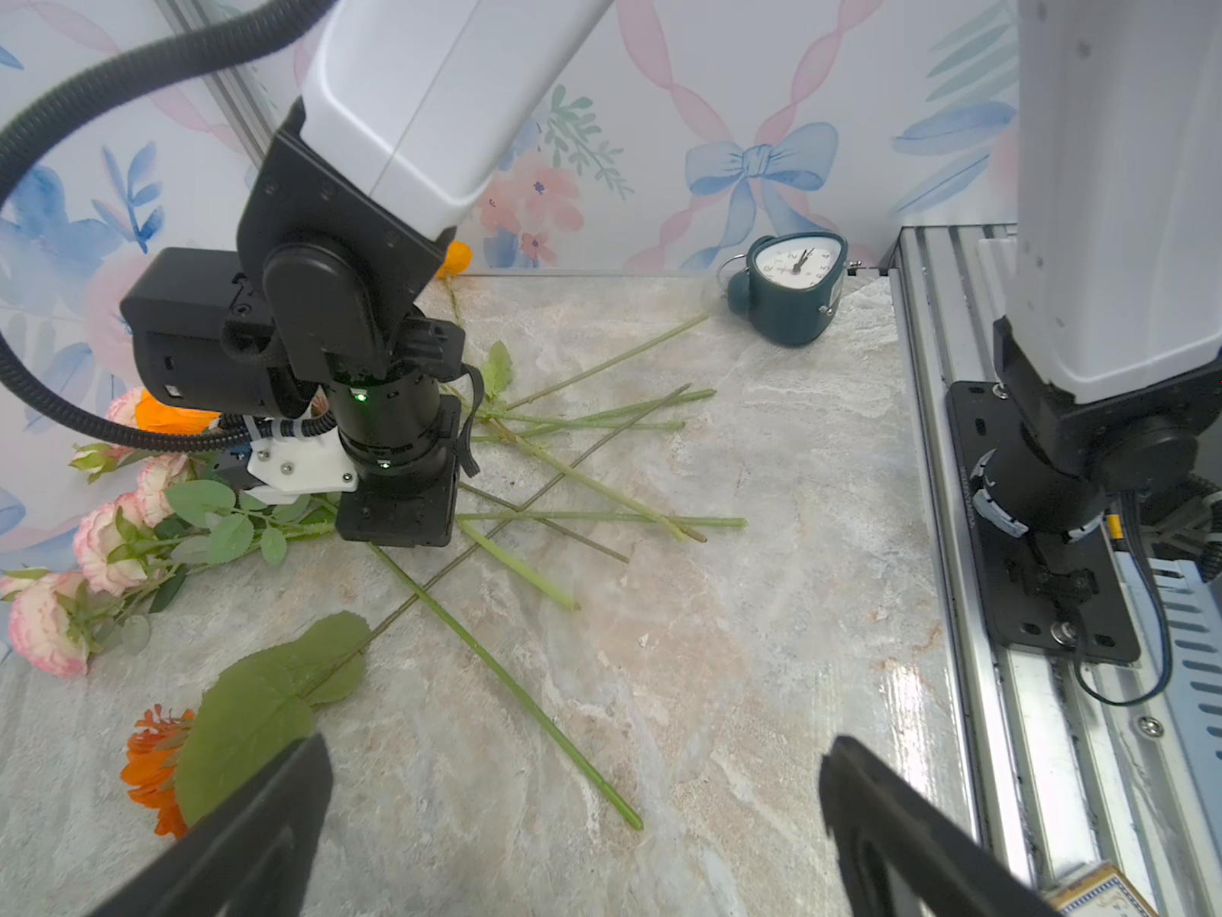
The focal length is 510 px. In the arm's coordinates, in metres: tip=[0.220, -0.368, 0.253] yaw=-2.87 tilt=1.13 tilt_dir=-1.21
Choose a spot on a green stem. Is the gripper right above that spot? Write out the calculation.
Green stem: pixel (516, 689)
Spot straight below the gripper: (658, 842)
Offset right in the image: about -0.080 m
Offset up in the image: about 0.076 m
Image right, in the arm's axes = (cos(yaw), sin(yaw)) = (cos(-2.87), sin(-2.87)) = (-0.963, -0.268)
Image up, in the arm's axes = (-sin(yaw), cos(yaw)) = (0.268, -0.963)
Move = offset right * image right + offset up * image up = -0.080 * (-0.963, -0.268) + 0.076 * (0.268, -0.963) = (0.097, -0.052) m
New position = tip + move = (0.220, -0.368) + (0.097, -0.052) = (0.317, -0.420) m
Distance to move = sqrt(0.097^2 + (-0.052)^2) = 0.110 m
Lined up (within 0.02 m)? 0.110 >= 0.02, so no
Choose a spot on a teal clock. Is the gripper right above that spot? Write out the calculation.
Teal clock: pixel (786, 284)
Spot straight below the gripper: (658, 842)
Offset right in the image: about 0.149 m
Offset up in the image: about 0.360 m
Image right, in the arm's axes = (cos(yaw), sin(yaw)) = (cos(-2.87), sin(-2.87)) = (-0.963, -0.268)
Image up, in the arm's axes = (-sin(yaw), cos(yaw)) = (0.268, -0.963)
Move = offset right * image right + offset up * image up = 0.149 * (-0.963, -0.268) + 0.360 * (0.268, -0.963) = (-0.047, -0.387) m
New position = tip + move = (0.220, -0.368) + (-0.047, -0.387) = (0.173, -0.755) m
Distance to move = sqrt((-0.047)^2 + (-0.387)^2) = 0.390 m
Lined up (within 0.02 m)? 0.390 >= 0.02, so no
